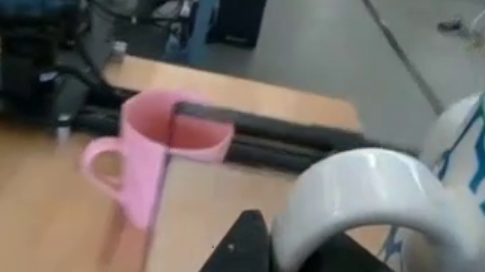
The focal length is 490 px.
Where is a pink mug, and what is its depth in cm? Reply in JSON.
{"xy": [175, 132], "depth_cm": 40.6}
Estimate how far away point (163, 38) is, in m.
2.30
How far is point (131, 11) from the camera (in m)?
2.50
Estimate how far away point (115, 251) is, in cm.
39.2
